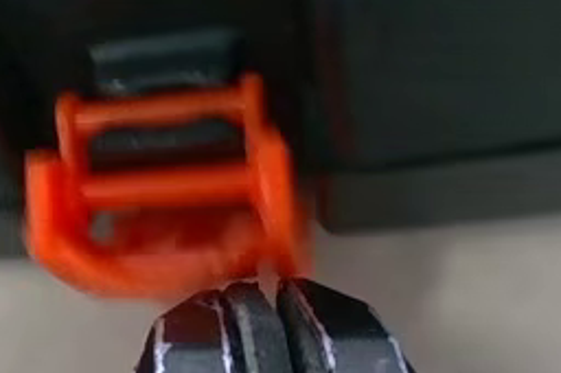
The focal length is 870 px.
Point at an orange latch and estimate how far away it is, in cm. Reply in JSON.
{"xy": [156, 187], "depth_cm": 8.6}
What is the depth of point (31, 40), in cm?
8.8
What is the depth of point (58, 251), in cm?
8.6
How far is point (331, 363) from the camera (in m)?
0.072
